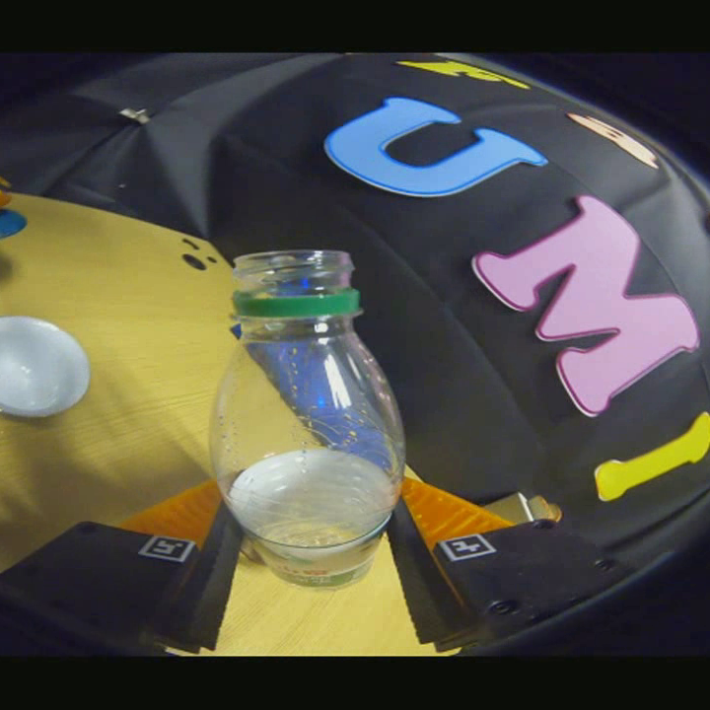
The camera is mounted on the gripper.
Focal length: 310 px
Question: How wide do my fingers need to spread to hold the bottle? I need it in inches. Reply in plain English.
Answer: It measures about 2.4 inches.

